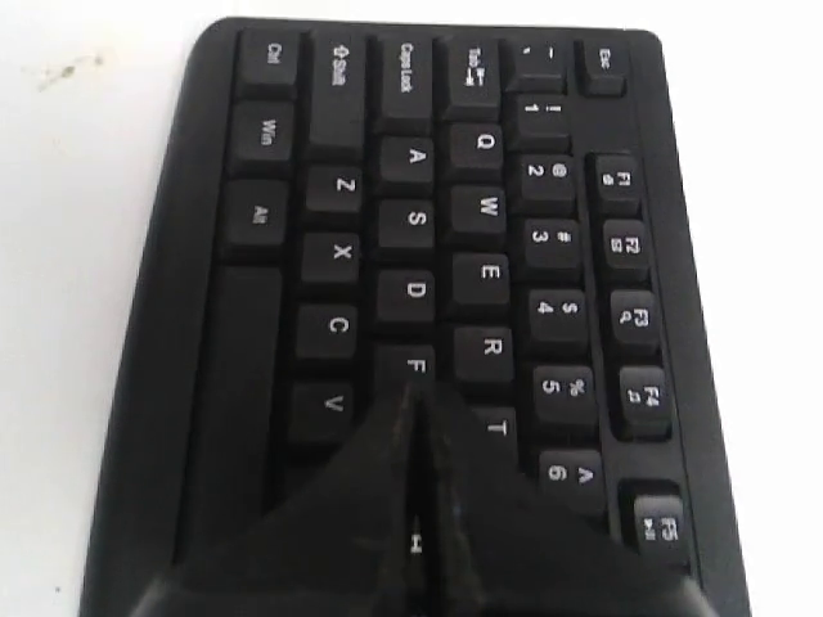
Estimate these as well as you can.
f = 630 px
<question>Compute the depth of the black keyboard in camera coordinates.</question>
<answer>Roughly 16.5 centimeters from the viewpoint.</answer>
